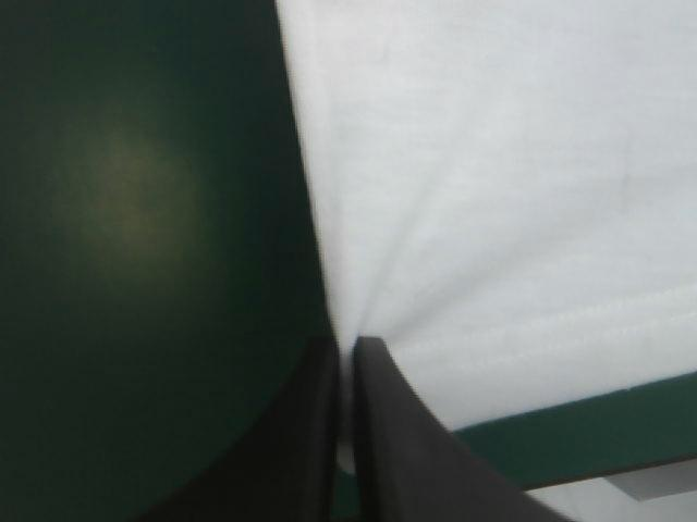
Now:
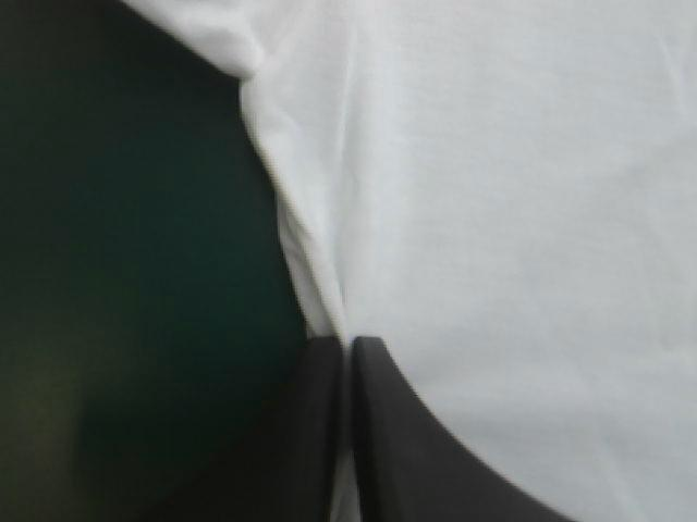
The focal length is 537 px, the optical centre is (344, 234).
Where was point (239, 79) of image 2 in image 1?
out of view
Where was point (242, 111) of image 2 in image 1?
out of view
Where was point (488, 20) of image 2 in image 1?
out of view
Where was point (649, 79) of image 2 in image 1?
out of view
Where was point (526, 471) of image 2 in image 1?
out of view
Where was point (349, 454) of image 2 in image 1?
on the gripper
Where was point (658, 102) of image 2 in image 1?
out of view
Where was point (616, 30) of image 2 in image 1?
out of view
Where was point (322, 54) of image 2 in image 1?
out of view
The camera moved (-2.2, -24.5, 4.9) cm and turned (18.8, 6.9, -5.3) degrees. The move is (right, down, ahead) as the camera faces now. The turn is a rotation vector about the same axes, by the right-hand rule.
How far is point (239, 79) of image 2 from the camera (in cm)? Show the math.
Match in image 1: out of view, so can't triangulate
Estimated depth ≈ 12.6 cm
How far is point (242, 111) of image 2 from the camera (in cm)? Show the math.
Match in image 1: out of view, so can't triangulate
Estimated depth ≈ 12.5 cm
